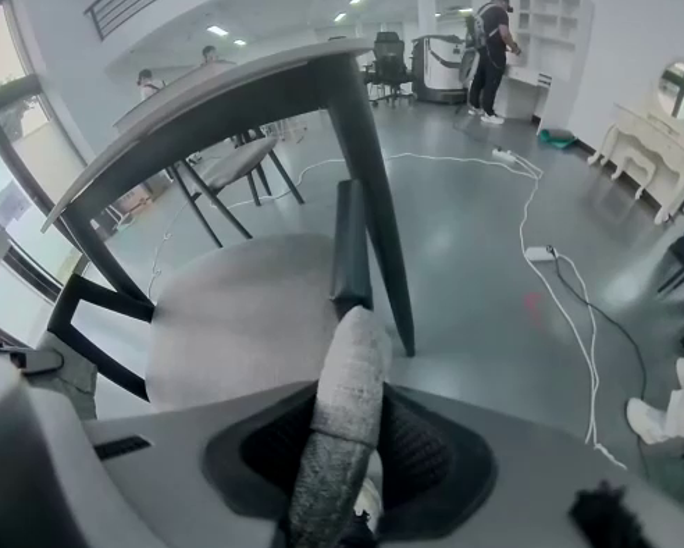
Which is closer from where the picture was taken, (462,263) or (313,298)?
(313,298)

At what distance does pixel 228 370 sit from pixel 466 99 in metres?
4.189

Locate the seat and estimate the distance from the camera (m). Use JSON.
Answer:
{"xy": [248, 313], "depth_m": 0.269}

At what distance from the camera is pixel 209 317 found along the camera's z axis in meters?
0.279

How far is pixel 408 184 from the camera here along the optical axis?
47.76 inches

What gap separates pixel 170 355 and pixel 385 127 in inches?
99.43

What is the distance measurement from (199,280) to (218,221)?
1.271 meters

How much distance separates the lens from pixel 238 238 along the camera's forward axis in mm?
1194

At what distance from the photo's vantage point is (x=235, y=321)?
0.868ft

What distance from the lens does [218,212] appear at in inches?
57.34

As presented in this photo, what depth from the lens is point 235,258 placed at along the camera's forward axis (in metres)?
0.345

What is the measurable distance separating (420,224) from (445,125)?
175.9cm

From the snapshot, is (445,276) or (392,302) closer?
(392,302)

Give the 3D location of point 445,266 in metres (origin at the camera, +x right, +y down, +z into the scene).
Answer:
(0.435, -0.034, 0.814)

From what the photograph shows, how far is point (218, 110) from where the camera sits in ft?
0.545

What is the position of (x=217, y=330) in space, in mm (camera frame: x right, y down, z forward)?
(-174, 77, 263)

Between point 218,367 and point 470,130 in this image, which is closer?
point 218,367

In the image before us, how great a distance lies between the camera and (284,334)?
0.795 ft
